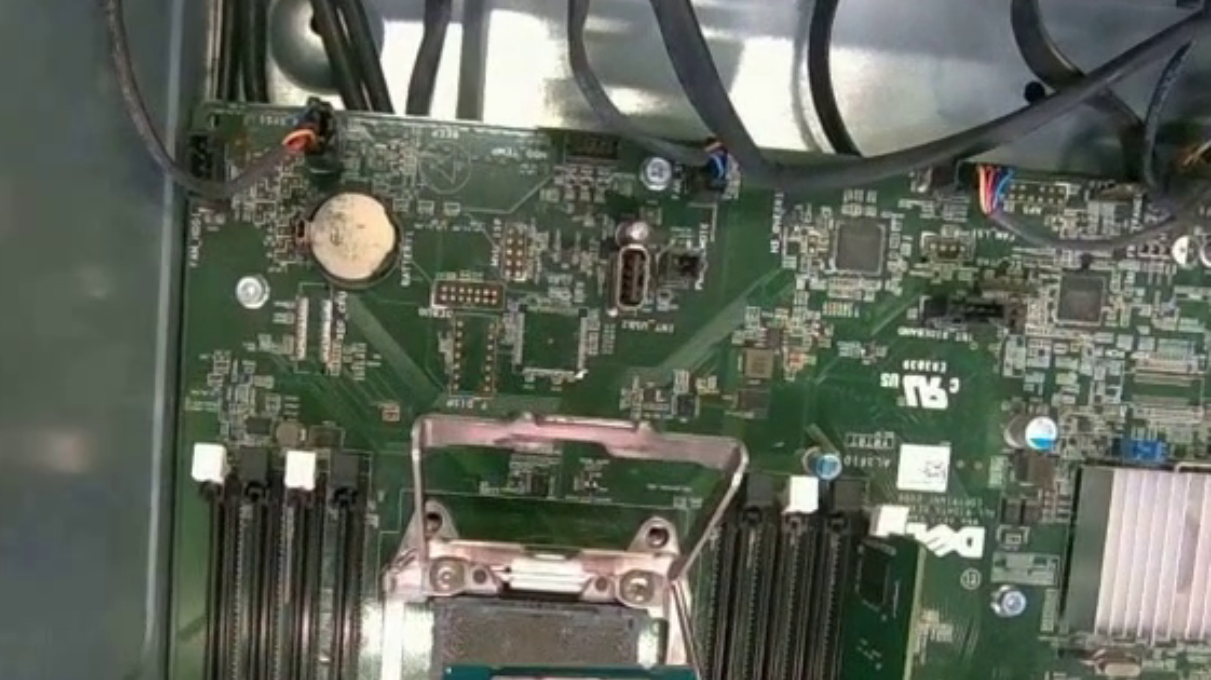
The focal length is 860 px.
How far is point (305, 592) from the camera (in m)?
0.210
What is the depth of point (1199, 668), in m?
0.224
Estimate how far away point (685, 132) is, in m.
0.217
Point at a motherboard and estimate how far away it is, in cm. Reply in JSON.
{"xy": [955, 400], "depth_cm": 21.5}
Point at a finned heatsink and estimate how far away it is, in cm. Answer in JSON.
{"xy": [1140, 547], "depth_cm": 20.7}
